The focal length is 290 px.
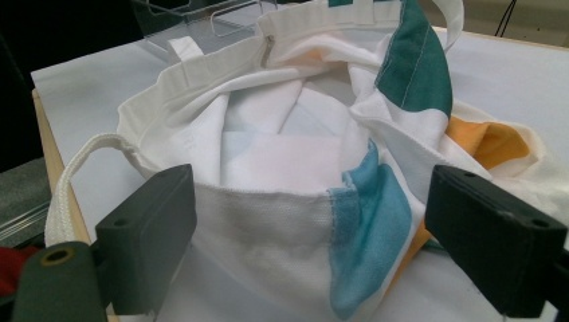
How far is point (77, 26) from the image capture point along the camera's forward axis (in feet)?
3.268

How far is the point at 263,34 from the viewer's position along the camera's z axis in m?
0.332

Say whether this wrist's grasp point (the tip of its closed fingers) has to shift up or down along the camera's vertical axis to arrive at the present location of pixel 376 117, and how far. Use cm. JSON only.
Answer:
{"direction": "up", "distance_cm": 3.0}

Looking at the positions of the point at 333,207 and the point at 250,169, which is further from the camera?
the point at 250,169

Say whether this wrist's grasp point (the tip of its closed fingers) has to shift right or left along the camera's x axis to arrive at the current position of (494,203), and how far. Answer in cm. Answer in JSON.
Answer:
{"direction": "right", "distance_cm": 4.2}

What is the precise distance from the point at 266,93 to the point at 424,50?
0.539ft

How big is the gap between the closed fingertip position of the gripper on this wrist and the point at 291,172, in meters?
0.104

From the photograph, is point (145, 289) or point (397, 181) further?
point (397, 181)

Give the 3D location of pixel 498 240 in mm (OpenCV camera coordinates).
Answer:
(49, 18, 67)

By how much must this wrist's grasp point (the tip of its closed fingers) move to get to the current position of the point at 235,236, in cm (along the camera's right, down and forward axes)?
(-2.9, 2.6, 1.2)

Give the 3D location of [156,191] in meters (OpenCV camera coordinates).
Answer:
(-0.036, 0.008, 0.081)

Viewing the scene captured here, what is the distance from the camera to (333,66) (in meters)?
0.325

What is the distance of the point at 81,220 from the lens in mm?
223

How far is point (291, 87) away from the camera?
1.057ft

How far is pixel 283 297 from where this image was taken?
0.124 meters

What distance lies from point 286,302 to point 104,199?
0.188 metres

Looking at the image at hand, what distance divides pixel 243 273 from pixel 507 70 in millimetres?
357

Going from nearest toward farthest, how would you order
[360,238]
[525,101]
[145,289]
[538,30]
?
[145,289]
[360,238]
[525,101]
[538,30]

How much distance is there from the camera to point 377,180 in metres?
0.157

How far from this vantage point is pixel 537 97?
0.899 feet

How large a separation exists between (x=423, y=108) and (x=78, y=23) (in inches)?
47.85

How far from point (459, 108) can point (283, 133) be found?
0.160m

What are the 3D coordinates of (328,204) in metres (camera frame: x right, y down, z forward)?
(0.017, 0.017, 0.112)

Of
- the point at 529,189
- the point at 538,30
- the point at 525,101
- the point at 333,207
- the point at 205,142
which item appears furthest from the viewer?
the point at 538,30

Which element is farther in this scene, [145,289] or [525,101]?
[525,101]

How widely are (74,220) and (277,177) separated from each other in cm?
16.1

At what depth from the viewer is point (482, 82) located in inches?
12.03
